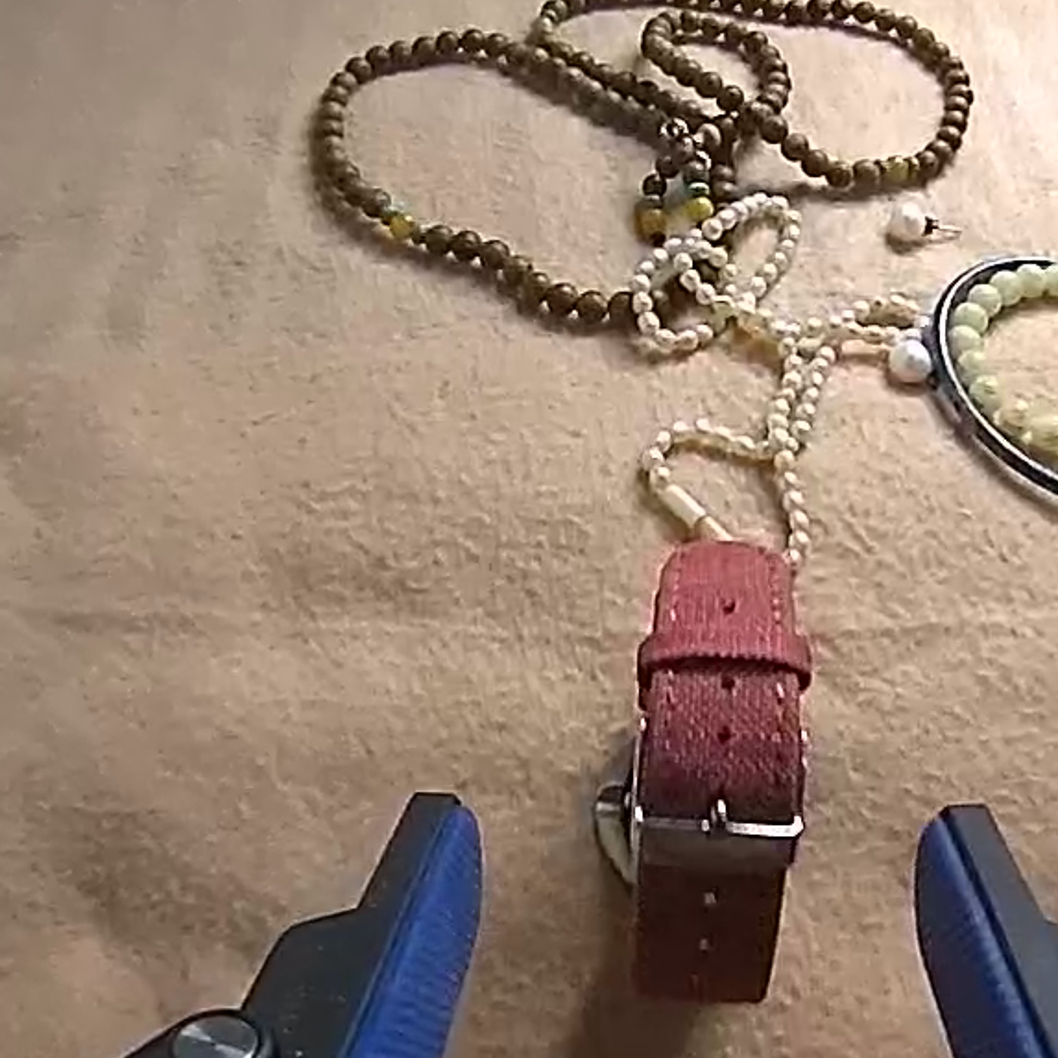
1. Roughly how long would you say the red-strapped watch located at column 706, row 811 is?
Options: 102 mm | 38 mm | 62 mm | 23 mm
62 mm
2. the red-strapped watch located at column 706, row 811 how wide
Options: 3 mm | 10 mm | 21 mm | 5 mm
21 mm
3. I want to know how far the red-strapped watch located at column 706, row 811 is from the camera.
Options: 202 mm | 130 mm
130 mm
